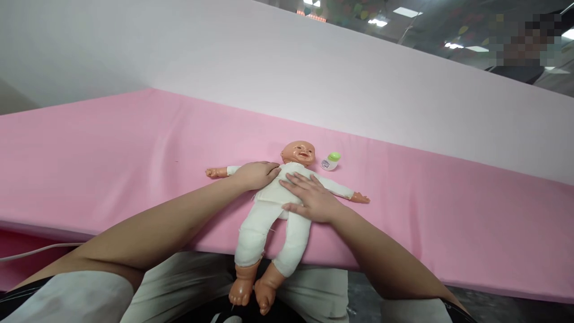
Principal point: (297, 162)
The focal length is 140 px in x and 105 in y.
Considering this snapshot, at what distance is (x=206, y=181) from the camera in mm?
394

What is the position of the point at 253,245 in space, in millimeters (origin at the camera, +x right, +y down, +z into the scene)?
(-80, 199, 253)

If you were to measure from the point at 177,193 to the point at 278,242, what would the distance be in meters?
0.296

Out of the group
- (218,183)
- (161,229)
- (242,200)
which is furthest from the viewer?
(242,200)

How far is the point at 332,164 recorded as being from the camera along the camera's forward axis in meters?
0.516

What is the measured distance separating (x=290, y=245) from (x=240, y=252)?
0.092 m

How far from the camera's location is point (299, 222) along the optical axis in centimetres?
31.1

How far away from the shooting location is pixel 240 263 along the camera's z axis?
24.2 cm

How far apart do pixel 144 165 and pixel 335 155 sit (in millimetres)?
582

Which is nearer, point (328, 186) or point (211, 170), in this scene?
point (211, 170)

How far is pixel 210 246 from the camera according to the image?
28.5cm

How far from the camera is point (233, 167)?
1.341 feet

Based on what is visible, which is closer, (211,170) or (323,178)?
(211,170)

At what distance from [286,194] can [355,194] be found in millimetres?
245

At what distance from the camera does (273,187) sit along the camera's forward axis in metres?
0.366

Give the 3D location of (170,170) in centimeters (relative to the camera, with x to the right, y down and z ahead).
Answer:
(-36.8, 3.2, 40.2)

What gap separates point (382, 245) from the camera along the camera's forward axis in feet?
0.930

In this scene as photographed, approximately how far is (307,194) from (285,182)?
0.237 feet

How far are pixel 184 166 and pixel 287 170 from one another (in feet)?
1.025

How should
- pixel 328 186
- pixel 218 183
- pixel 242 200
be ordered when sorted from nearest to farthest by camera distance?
1. pixel 218 183
2. pixel 242 200
3. pixel 328 186

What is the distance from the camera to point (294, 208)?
30.6cm

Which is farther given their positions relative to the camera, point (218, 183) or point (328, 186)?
point (328, 186)

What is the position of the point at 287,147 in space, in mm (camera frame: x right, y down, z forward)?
(-35, -66, 473)
